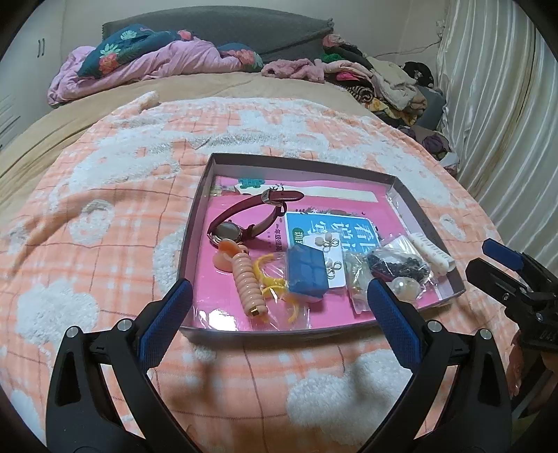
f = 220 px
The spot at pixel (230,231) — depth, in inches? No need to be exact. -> 8 inches.
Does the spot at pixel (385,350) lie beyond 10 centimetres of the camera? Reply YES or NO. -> YES.
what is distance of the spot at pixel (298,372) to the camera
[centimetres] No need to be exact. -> 14 centimetres.
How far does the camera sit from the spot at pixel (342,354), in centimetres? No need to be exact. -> 16 centimetres.
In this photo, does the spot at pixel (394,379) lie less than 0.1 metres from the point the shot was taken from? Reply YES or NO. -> NO.
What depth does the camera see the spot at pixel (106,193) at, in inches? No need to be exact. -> 8 inches.
